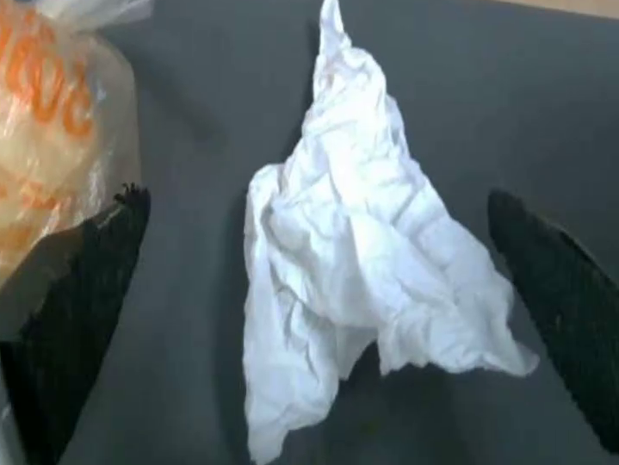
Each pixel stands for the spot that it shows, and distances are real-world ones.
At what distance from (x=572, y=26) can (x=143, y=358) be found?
252 mm

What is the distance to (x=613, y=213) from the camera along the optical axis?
177mm

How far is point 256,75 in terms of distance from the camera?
0.590 ft

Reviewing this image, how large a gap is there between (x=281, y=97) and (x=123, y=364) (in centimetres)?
10.0

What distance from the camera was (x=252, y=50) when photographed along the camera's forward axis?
18.7cm

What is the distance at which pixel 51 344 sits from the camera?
0.256ft

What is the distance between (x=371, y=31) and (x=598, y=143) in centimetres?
11.1

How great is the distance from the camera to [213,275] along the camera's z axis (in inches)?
5.43

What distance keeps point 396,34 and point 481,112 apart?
0.051m

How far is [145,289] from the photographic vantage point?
5.19 inches

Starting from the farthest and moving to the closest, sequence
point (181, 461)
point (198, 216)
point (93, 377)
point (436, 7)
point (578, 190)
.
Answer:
point (436, 7) → point (578, 190) → point (198, 216) → point (181, 461) → point (93, 377)

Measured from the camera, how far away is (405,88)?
19.1cm

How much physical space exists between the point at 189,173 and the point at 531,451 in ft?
0.427

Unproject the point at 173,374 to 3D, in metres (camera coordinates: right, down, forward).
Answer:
(-0.040, 0.031, 0.123)

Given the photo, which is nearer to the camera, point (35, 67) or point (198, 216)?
point (35, 67)

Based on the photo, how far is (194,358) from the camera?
0.412 feet

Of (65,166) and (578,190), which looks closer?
(65,166)

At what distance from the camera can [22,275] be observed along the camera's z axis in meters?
0.082

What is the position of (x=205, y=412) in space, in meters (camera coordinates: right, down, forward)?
(-0.030, 0.038, 0.120)

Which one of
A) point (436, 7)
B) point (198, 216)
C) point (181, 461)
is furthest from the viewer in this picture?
point (436, 7)

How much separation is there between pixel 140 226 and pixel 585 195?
17.5 cm

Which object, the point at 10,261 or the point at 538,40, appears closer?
the point at 10,261

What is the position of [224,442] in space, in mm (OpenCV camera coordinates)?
(-24, 43, 117)
